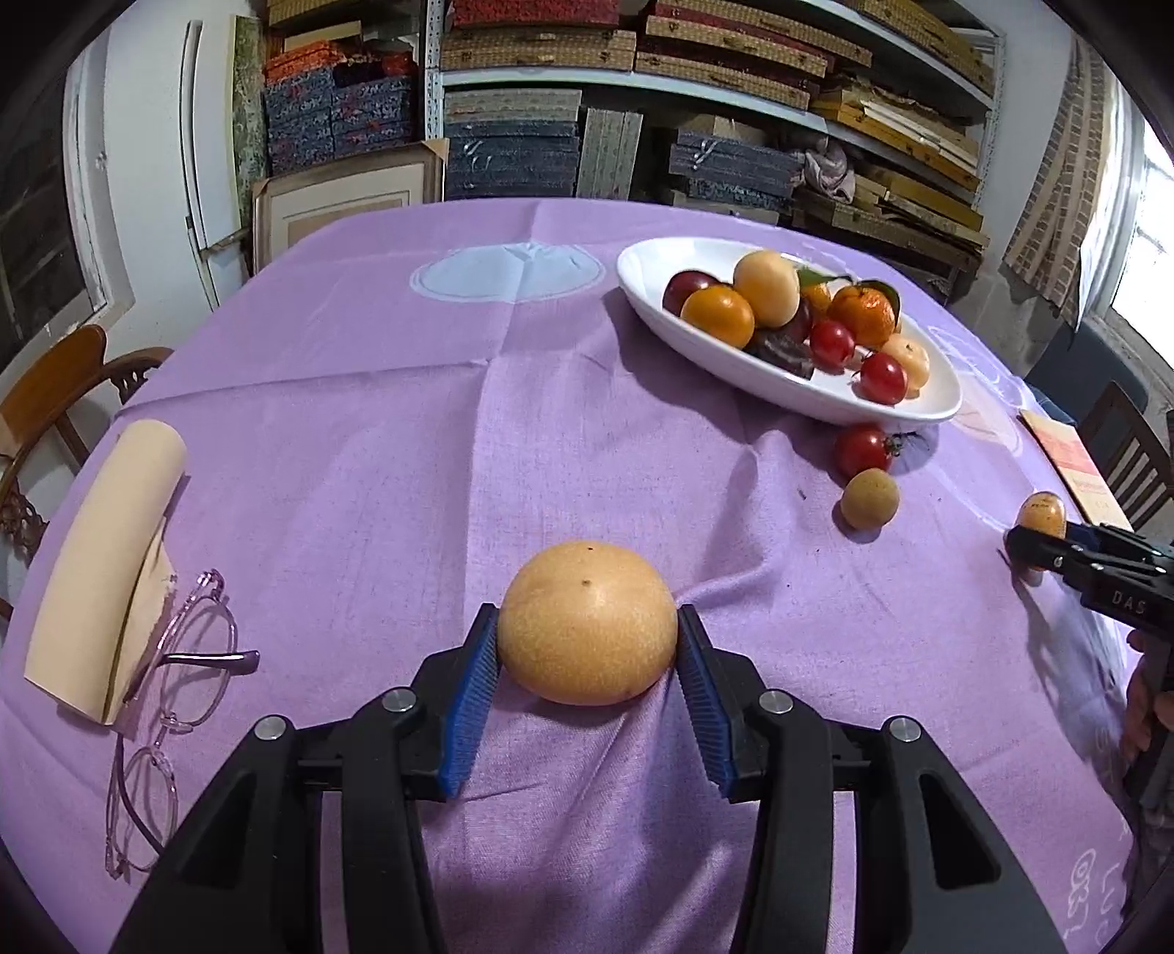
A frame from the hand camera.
Checking the round tan pear at pixel <588, 614> against the white plate, the one with less depth is the round tan pear.
The round tan pear at pixel <588, 614> is roughly 44 millimetres across.
From the purple cloth at pixel <385, 445> to the small red tomato at pixel <882, 379> it is 271 millimetres.
